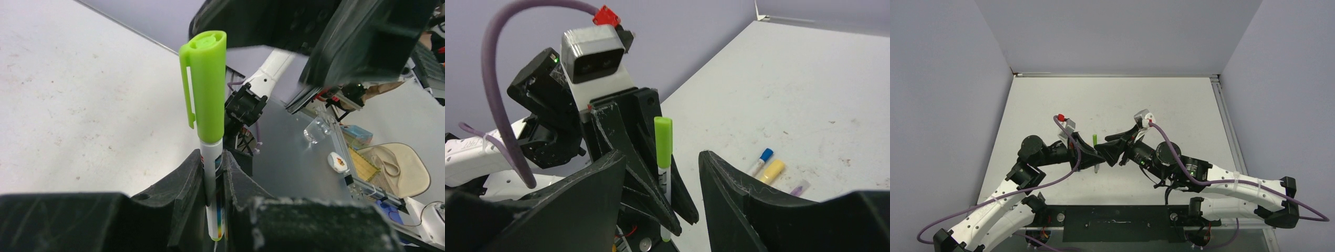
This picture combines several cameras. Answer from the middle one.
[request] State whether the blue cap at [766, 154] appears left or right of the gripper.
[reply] right
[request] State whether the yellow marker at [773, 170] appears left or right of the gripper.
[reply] right
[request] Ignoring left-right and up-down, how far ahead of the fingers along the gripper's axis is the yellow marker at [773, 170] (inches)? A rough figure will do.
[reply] 6 inches
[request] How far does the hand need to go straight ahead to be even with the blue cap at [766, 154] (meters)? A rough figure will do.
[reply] 0.19 meters
